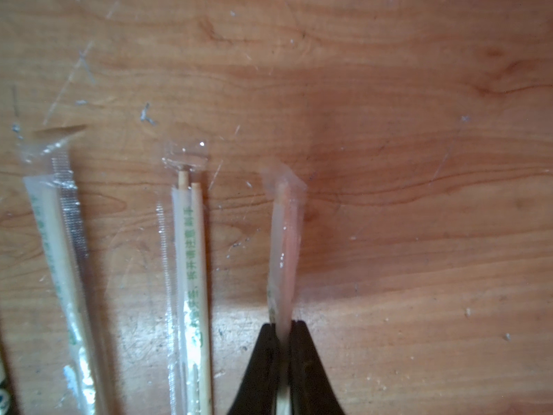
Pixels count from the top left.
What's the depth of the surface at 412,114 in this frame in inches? ~4.0 in
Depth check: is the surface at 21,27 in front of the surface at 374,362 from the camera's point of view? yes
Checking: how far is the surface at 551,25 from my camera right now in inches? ~3.9 in
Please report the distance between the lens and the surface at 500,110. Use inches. ~4.1 in
